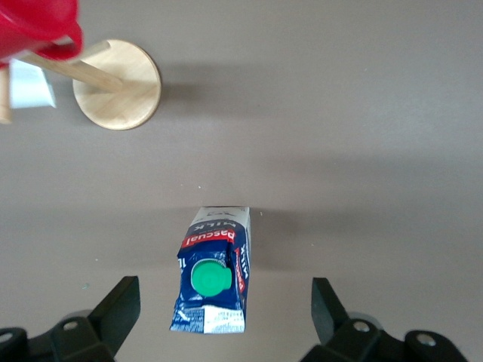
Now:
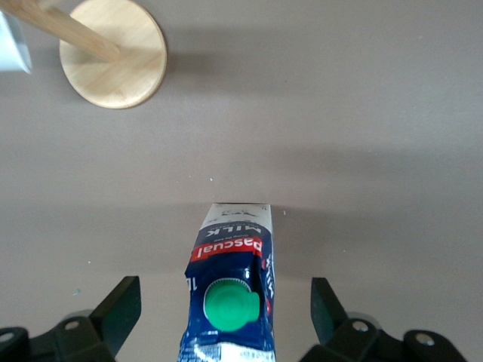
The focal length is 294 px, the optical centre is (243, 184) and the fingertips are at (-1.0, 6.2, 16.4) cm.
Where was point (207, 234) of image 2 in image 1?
[194, 229]
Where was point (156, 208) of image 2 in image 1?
[153, 212]
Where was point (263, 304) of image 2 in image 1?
[235, 277]
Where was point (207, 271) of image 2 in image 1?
[193, 254]
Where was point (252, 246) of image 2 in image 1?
[226, 236]
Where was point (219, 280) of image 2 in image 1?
[202, 260]
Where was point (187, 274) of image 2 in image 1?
[179, 256]
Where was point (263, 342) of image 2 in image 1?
[234, 303]
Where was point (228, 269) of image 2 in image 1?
[208, 252]
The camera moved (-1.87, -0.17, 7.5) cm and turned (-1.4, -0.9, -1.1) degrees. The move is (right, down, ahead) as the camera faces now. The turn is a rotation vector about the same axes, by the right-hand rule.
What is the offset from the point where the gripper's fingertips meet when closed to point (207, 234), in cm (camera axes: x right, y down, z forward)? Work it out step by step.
Match in image 1: (194, 229)
Lens distortion: small
With the camera's turn undone = (194, 229) rotated by (1.4, 0.9, 1.1) degrees = (198, 221)
Shift in y = 221 - 234 = -13 px
Pixels from centre = 221 - 184 = 37 px
Depth = (focal length * move down - pixels from centre * move ahead) / shift = (294 * (-0.17) - 37 * 7.5) / (-13) = (-49.98 - 277.5) / (-13) = -327.48 / (-13) = 25.2 cm
Right of the camera = (x - centre x) * depth / focal length = (207 - 243) * 25.2 / 294 = -3.1 cm
Down from the camera = (y - centre y) * depth / focal length = (234 - 184) * 25.2 / 294 = 4.3 cm
From the fingertips = (right, down, depth) - fingertips = (-3.1, 4.3, 25.2) - (-1.0, 6.2, 16.4) = (-2.1, -1.9, 8.8) cm
Would the fingertips close on that exact spot? no
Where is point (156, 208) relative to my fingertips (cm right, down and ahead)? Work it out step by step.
Match in image 1: (153, 212)
Lens distortion: small
With the camera's turn undone = (153, 212) rotated by (1.4, 0.9, 1.1) degrees = (158, 203)
Shift in y = 203 - 208 = -5 px, too small to triangulate
Depth ≈ 38.4 cm
Right of the camera ≈ -11.5 cm
Down from the camera ≈ 3.2 cm
From the fingertips = (right, down, depth) - fingertips = (-11.5, 3.2, 38.4) - (-1.0, 6.2, 16.4) = (-10.5, -3.0, 22.0) cm
Would the fingertips close on that exact spot? no
